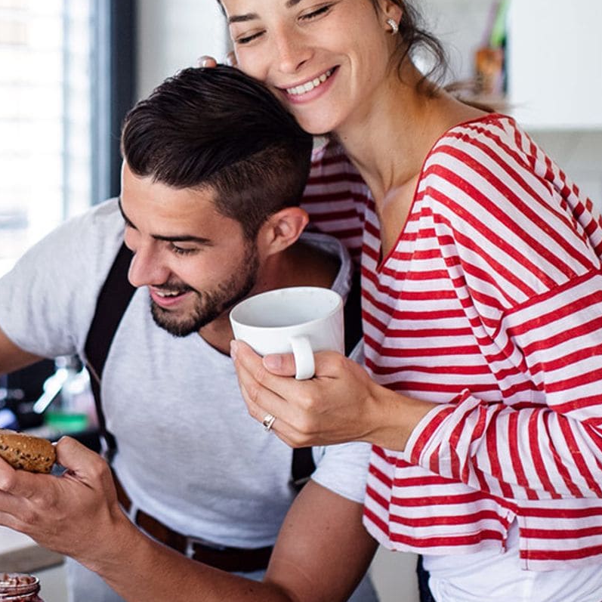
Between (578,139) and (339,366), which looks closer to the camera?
(339,366)

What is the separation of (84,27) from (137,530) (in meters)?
1.88

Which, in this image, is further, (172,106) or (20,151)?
(20,151)

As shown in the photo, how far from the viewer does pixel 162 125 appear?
145cm

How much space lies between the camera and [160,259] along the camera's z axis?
1463 mm

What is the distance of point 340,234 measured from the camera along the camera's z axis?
65.8 inches

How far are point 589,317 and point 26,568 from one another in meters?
1.02

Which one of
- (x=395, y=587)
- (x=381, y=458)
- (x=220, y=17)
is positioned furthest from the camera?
(x=220, y=17)

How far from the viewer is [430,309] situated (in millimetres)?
1295

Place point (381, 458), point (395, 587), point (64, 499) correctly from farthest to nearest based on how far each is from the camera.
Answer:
point (395, 587) → point (381, 458) → point (64, 499)

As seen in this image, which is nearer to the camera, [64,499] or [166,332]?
[64,499]

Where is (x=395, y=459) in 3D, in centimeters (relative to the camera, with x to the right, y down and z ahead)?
(10, 17, 139)

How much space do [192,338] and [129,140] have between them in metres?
0.28

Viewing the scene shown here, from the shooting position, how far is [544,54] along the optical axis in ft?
8.51

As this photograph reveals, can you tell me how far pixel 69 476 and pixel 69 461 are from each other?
15mm

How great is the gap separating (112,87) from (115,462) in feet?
4.64

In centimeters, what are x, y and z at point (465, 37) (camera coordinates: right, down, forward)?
(39, -63, 302)

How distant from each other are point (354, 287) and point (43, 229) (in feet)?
4.65

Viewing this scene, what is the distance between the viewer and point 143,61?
9.70ft

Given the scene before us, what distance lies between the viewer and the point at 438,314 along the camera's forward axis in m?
1.29

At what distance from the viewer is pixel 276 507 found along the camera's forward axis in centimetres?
163

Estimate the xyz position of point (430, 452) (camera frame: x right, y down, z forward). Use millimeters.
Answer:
(125, 146, 1230)

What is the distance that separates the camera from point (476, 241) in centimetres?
121
